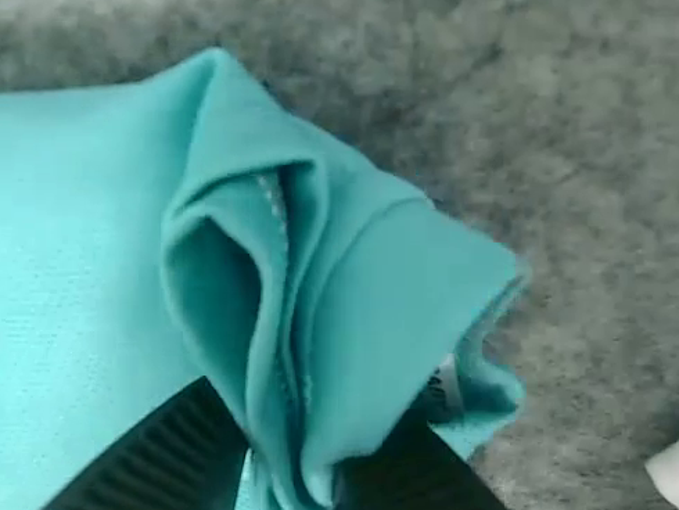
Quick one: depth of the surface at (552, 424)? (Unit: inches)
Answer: The depth is 6 in.
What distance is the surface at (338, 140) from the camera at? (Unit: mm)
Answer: 105 mm, roughly.
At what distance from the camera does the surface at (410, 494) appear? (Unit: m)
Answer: Roughly 0.09 m.
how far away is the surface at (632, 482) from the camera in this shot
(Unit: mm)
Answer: The surface at (632, 482) sits about 151 mm away.
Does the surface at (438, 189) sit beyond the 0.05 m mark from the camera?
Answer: Yes.
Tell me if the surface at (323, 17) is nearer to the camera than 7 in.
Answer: Yes.
